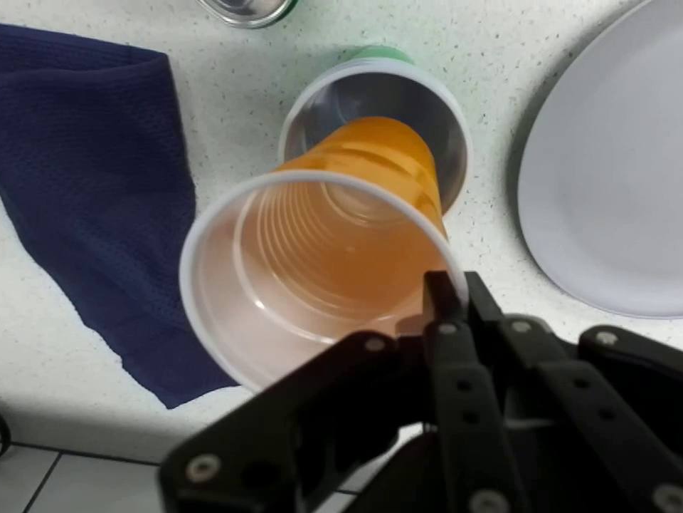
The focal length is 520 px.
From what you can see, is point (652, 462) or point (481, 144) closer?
point (652, 462)

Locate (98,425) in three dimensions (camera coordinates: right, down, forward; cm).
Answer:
(-26.0, 18.2, 57.0)

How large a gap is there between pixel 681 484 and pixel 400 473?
1.59 inches

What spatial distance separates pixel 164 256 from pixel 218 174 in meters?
0.077

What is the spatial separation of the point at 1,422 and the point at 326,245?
1.634ft

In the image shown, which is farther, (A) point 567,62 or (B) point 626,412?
(A) point 567,62

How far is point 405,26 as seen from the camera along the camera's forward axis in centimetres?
33.0

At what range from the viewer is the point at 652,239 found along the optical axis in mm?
386

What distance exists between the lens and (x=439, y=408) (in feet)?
0.301

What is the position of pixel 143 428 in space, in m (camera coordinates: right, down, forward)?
(-0.211, 0.184, 0.565)

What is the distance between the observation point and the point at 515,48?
33.0cm

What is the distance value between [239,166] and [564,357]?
1.047 feet

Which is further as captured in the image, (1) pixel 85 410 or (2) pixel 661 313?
(1) pixel 85 410

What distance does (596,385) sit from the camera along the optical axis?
0.096m

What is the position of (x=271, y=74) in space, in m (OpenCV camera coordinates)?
(-0.047, -0.122, 0.353)

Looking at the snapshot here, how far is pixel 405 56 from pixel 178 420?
0.426 metres

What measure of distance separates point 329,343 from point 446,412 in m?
0.106

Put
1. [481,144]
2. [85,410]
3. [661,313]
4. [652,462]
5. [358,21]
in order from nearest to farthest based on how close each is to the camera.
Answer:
[652,462] < [358,21] < [481,144] < [661,313] < [85,410]

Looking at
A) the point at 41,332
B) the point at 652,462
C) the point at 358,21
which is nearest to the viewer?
the point at 652,462

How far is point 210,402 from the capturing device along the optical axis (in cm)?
53.2

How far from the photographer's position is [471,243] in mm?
409

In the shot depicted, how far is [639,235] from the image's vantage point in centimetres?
38.6

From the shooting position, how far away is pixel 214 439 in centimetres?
9.2
